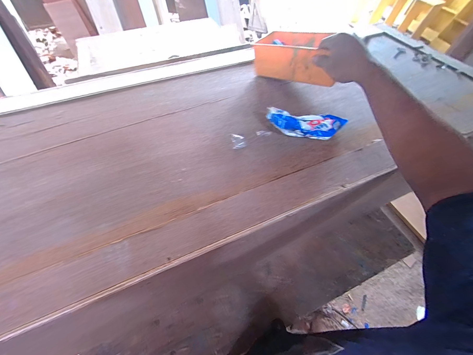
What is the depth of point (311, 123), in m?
0.424
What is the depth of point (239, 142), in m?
0.440
